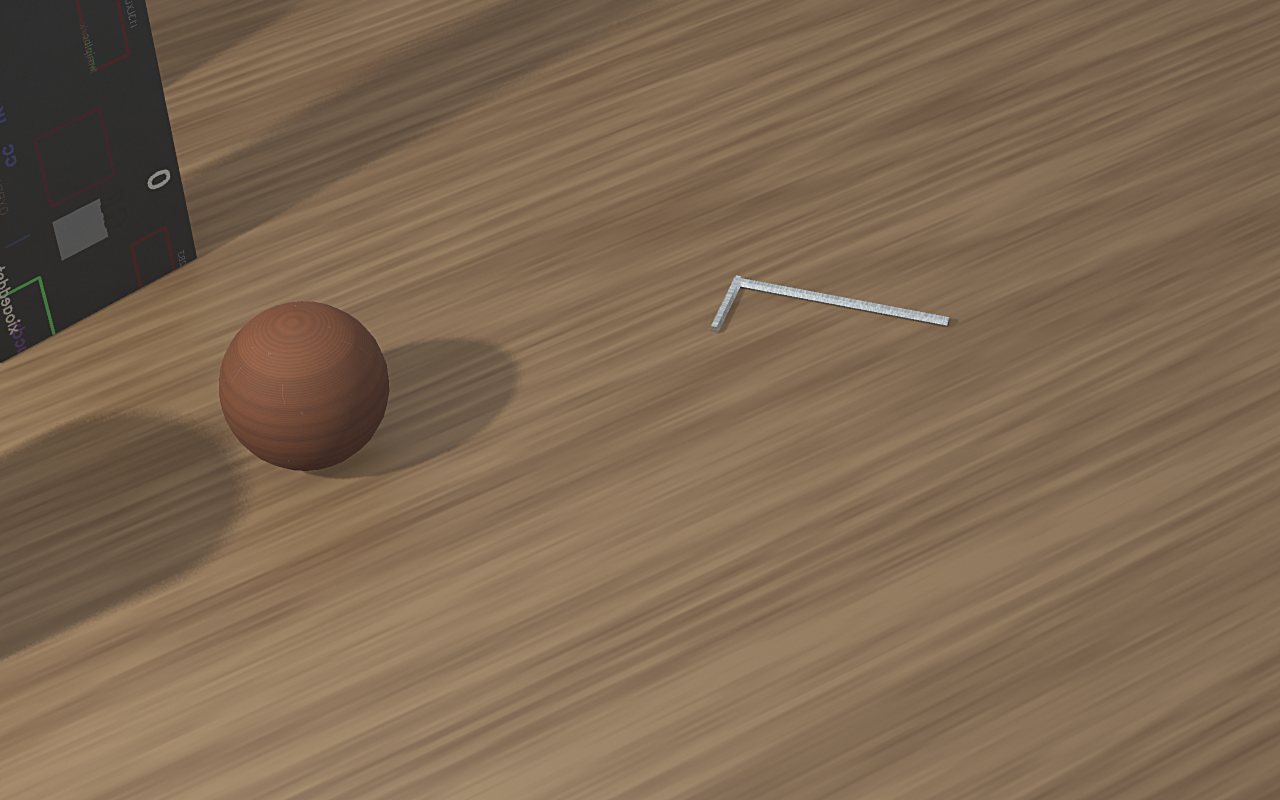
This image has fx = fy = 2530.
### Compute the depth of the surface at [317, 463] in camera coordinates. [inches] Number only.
33.0

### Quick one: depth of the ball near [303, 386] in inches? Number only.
32.3

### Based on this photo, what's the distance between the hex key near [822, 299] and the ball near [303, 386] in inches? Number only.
7.9

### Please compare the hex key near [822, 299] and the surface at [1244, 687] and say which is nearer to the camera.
surface at [1244, 687]

